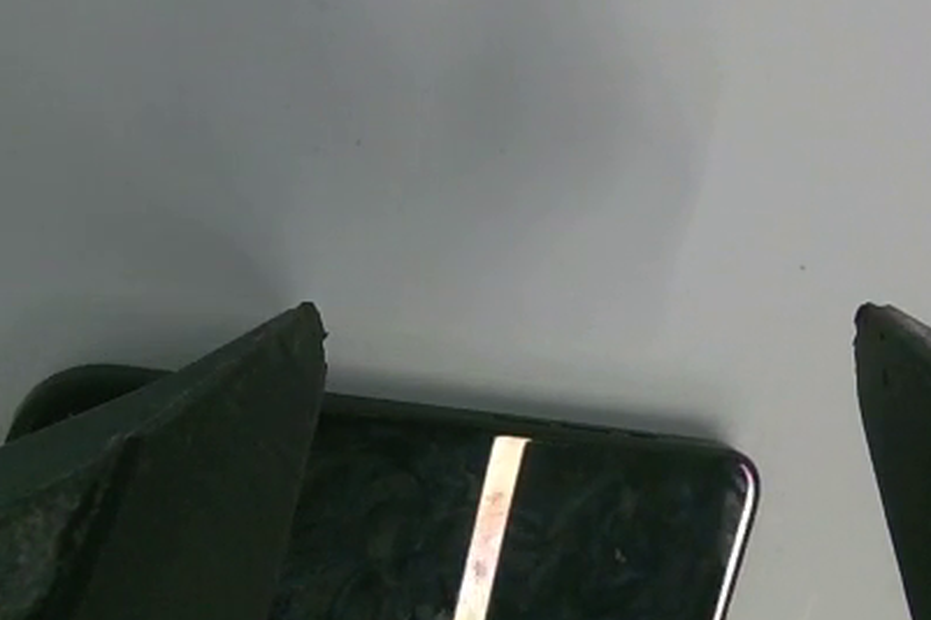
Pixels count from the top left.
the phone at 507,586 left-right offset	Left: 1.6cm
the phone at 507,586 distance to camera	17.8cm
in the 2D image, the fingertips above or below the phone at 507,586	Above
